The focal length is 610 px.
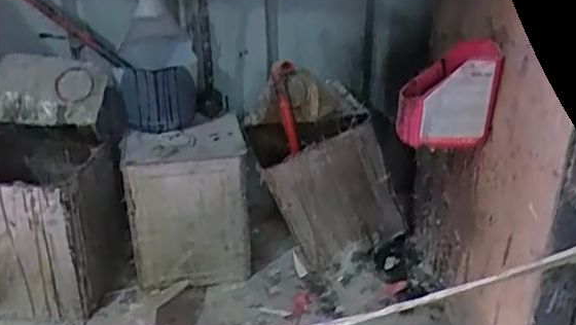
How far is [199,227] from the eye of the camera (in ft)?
4.025

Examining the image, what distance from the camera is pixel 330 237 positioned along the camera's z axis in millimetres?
1274

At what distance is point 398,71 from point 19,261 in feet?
2.852

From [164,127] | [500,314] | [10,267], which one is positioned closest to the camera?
[500,314]

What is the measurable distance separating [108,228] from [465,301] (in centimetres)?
68.1

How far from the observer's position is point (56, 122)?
3.912 feet

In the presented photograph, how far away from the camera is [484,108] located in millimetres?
870

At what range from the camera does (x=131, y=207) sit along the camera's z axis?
3.713ft

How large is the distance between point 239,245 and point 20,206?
42.3 cm

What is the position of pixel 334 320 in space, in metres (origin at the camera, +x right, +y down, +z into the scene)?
(0.092, 0.309, 1.191)

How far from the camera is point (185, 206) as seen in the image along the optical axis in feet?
3.941

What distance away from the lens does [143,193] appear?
114.5cm

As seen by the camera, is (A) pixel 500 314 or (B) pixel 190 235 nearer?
(A) pixel 500 314

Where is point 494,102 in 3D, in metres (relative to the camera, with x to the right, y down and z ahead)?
(0.293, -0.085, 0.861)

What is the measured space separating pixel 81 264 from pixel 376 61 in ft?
2.450

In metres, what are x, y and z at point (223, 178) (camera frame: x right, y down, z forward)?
(-0.128, 0.032, 1.211)

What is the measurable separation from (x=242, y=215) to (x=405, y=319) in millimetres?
382

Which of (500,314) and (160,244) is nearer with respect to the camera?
(500,314)

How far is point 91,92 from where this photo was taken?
1.150 meters

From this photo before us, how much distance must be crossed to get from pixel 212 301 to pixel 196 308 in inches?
1.80

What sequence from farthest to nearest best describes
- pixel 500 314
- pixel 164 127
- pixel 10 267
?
pixel 164 127, pixel 10 267, pixel 500 314

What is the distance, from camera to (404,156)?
1354 mm
